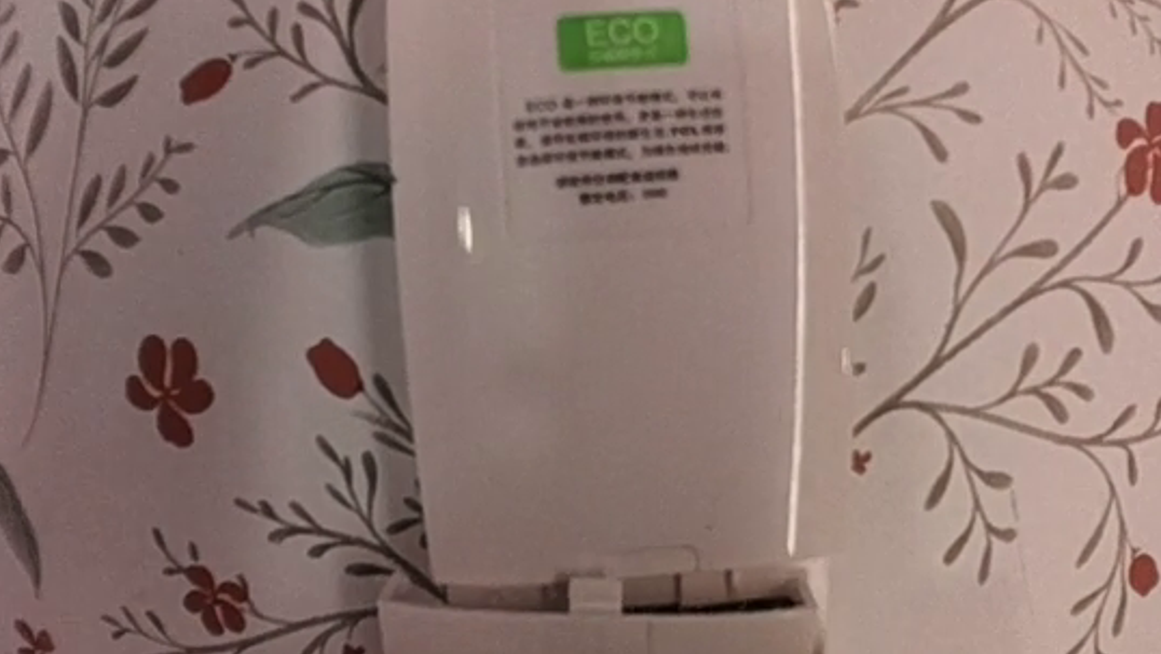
Please tell me the depth of the green ECO sticker as seen from the camera. Answer in millimetres. Answer: 82 mm or so.
how big is the green ECO sticker lengthwise
Answer in millimetres. Answer: Around 15 mm, longest side.
